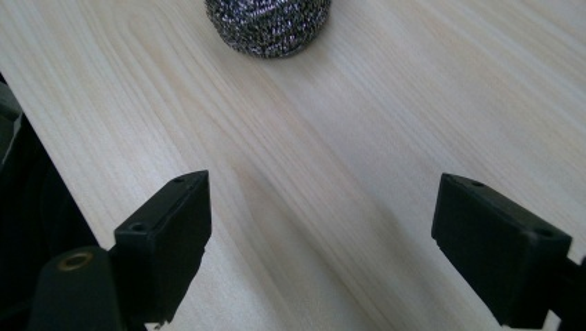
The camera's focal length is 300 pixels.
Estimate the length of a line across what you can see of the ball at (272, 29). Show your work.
Actual span ≈ 4.6 cm
Edges: (217, 29), (321, 29)
Span in the image = 321 − 217 = 104 px
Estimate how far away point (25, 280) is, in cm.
22.7
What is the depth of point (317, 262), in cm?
12.4
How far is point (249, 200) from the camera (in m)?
0.131
